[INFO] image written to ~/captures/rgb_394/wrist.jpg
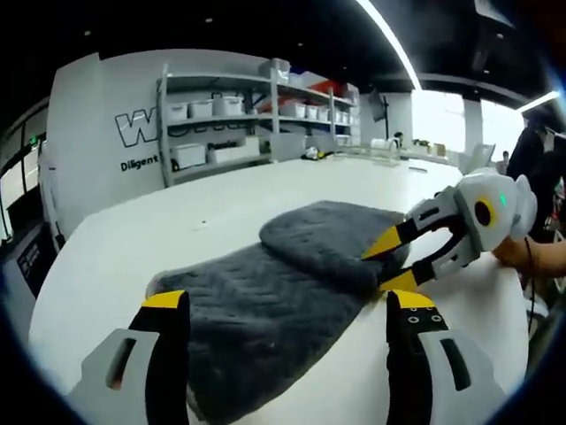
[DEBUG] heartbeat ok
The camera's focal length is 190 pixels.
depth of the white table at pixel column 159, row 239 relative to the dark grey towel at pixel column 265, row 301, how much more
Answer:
0.14 meters
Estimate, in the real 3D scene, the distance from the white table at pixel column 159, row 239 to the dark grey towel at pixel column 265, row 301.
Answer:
0.27 meters
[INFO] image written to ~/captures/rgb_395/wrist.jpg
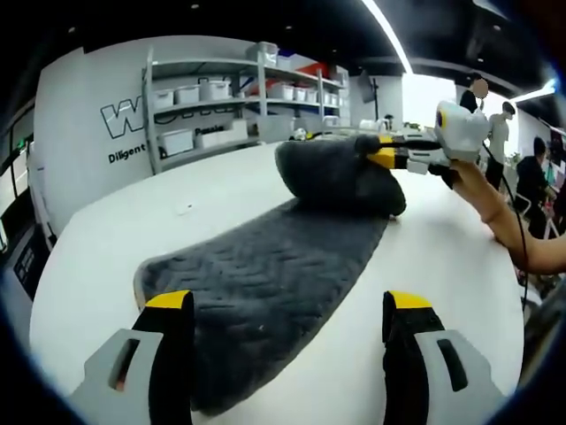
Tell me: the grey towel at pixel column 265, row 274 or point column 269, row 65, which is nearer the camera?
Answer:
The grey towel at pixel column 265, row 274
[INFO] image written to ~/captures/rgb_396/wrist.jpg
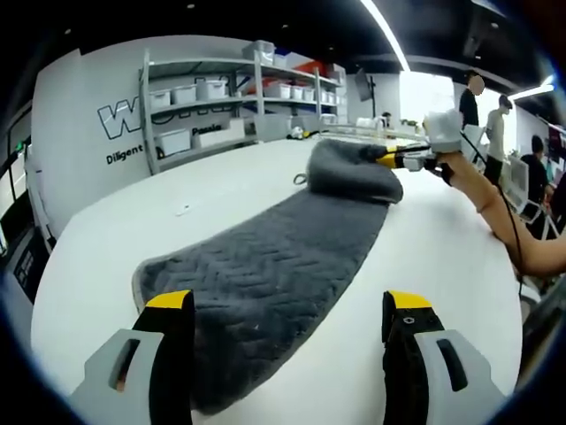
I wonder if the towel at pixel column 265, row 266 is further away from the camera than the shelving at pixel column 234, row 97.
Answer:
No
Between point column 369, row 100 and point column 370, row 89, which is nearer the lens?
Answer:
Point column 370, row 89
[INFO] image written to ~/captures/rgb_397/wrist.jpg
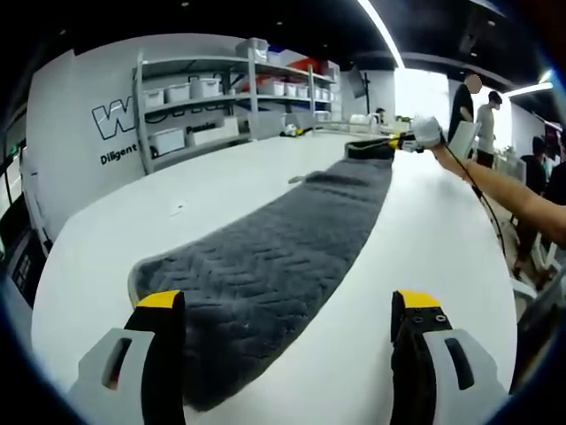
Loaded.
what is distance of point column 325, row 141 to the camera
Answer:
0.97 meters
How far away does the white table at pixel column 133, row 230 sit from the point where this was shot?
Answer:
0.28 meters
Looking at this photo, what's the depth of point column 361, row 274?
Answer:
0.18 meters
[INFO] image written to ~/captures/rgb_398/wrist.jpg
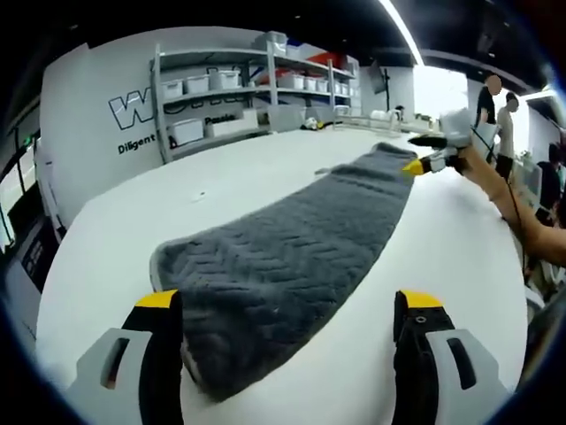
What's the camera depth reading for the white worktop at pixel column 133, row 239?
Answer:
0.24 meters
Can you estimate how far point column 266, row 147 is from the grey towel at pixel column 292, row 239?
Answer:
0.62 meters
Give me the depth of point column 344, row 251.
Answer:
0.19 meters
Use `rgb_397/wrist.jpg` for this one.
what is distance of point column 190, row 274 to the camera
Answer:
0.18 meters
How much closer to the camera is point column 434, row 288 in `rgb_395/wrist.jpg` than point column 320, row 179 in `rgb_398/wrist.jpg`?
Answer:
0.24 meters
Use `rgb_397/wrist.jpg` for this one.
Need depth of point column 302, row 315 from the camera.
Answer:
0.14 meters
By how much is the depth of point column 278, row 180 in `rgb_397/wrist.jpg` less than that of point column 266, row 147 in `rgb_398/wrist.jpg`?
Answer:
0.31 meters
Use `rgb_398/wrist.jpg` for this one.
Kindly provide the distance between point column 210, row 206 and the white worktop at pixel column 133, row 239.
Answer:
0.16 meters
